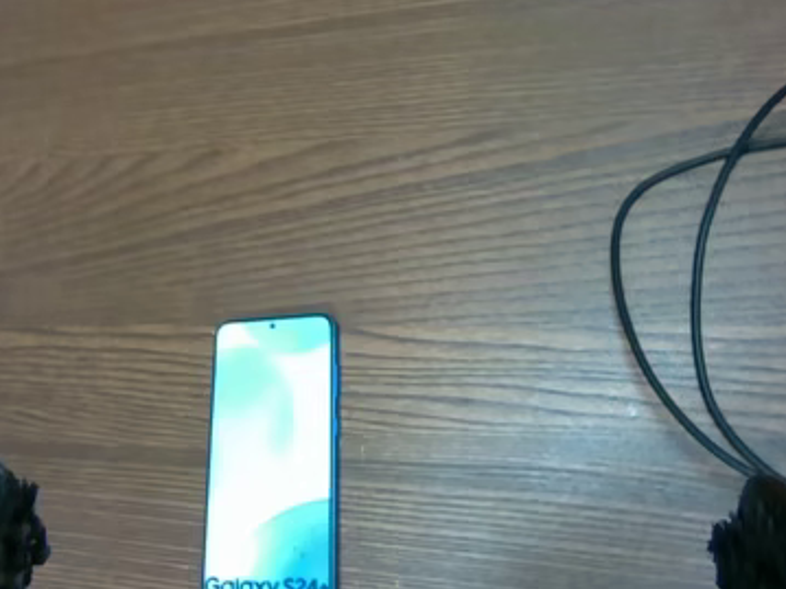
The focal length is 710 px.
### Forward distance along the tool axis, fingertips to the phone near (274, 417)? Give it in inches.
about 9.8in

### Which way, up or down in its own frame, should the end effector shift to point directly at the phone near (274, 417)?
down

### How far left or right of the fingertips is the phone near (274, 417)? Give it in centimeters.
6.7cm to the left

